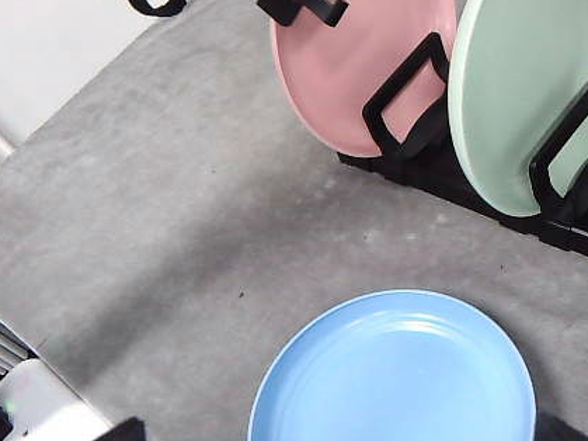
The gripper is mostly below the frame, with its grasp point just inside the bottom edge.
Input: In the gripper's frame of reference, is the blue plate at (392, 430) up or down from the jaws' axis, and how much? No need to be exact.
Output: 0.18 m down.
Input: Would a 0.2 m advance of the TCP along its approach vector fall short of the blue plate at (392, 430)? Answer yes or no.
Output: Yes.
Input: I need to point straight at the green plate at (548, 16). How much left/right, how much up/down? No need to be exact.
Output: 0.14 m to the right, 0.09 m up.
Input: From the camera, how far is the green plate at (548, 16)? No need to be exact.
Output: 0.43 m.
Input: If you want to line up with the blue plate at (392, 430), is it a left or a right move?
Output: Right.
